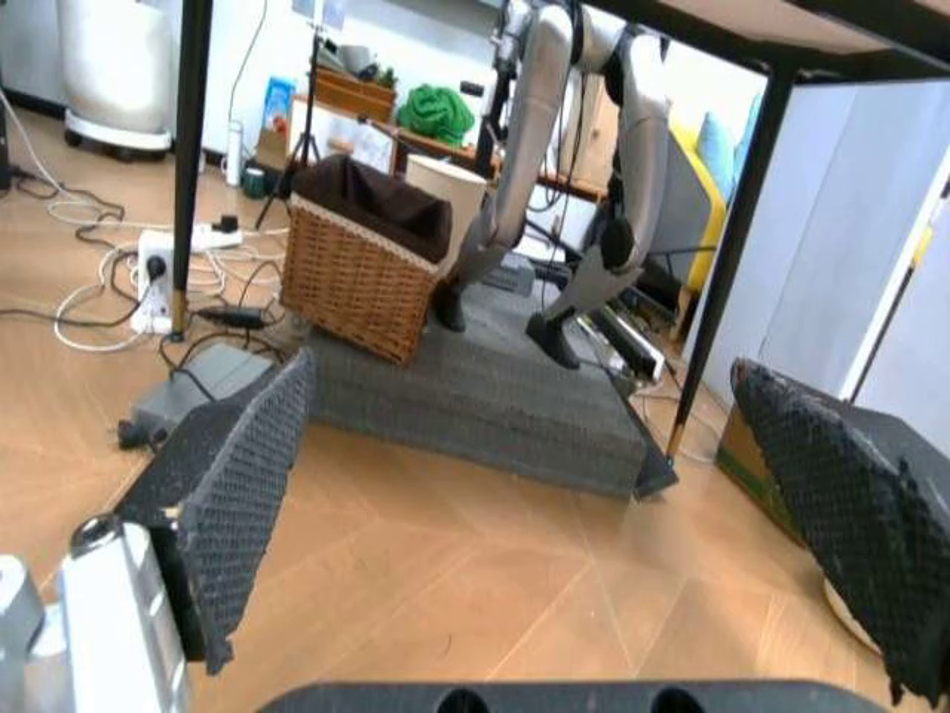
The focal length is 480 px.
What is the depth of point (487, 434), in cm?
102.5
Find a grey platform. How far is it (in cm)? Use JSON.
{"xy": [480, 397], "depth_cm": 101.7}
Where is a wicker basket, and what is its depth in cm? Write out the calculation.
Position in the image: (354, 282)
Endpoints: (289, 251), (425, 316)
Size in pixels = √((425 − 289)² + (316 − 251)²) = 151 px
True size ≈ 29.2 cm
Distance = focal length × true size ÷ size in pixels = 480 × 29.2 ÷ 151 = 92.8 cm
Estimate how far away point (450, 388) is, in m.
1.012
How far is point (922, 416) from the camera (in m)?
1.125
